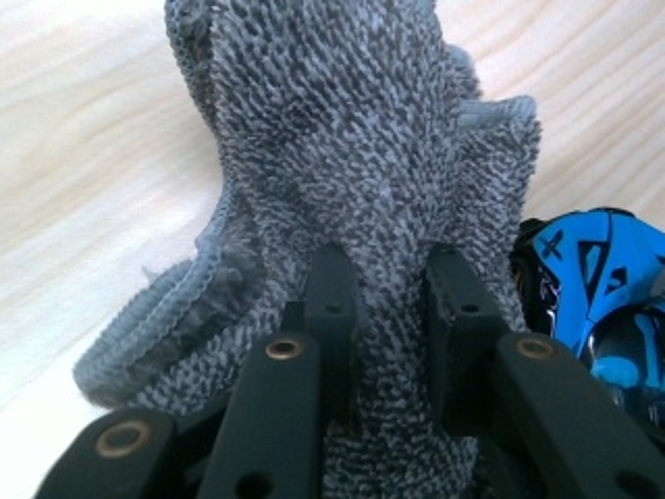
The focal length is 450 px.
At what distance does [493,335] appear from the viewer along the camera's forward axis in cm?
6.8

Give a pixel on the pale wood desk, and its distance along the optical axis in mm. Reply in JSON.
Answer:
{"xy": [25, 156], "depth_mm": 127}

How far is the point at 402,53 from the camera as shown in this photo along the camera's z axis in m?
0.080

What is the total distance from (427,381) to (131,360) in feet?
0.184

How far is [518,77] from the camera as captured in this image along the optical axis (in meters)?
0.162

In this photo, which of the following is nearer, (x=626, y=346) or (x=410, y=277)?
(x=410, y=277)

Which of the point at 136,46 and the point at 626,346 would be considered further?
the point at 136,46

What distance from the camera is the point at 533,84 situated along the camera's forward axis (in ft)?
0.531

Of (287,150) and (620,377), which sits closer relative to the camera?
(287,150)

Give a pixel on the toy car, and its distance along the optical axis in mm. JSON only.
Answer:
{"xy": [649, 312], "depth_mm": 116}

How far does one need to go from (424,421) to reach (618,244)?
8.1 cm

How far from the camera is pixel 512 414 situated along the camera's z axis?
0.061 m

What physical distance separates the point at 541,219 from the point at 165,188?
11.9 cm

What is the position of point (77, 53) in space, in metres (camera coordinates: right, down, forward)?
(-0.078, -0.060, 0.138)

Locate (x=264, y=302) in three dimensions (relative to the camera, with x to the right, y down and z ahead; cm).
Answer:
(-1.4, 1.1, 9.1)

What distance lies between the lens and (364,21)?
0.078m

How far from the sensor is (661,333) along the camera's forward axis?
0.114 meters

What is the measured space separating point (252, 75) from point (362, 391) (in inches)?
2.35

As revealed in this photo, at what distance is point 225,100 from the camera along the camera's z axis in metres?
0.081
